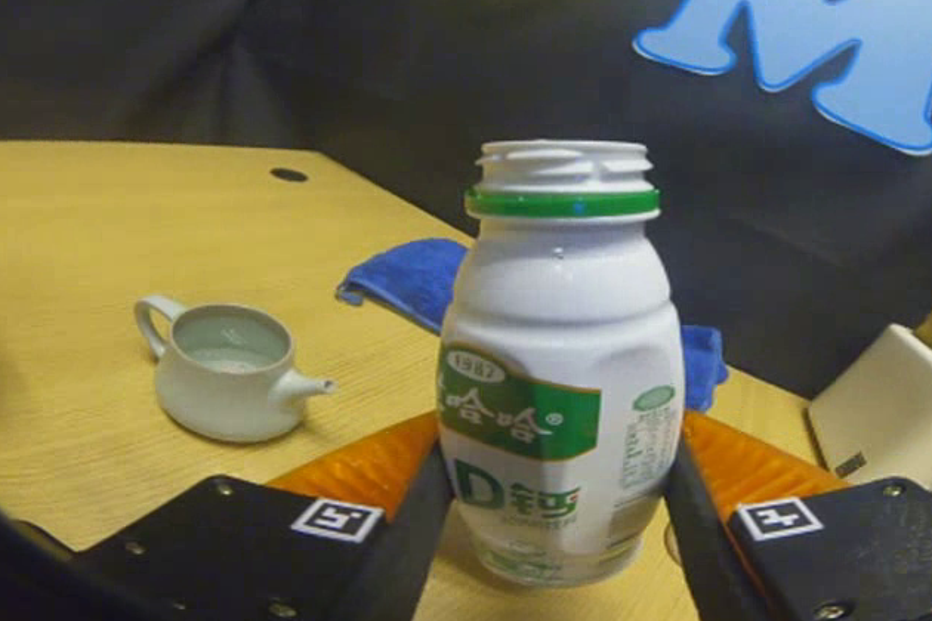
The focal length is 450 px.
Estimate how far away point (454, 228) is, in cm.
59.7
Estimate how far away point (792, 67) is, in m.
0.370
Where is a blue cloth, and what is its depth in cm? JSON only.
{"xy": [406, 277], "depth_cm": 40.4}
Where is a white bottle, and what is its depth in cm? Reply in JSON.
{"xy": [561, 349], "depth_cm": 8.3}
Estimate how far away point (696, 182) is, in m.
0.448
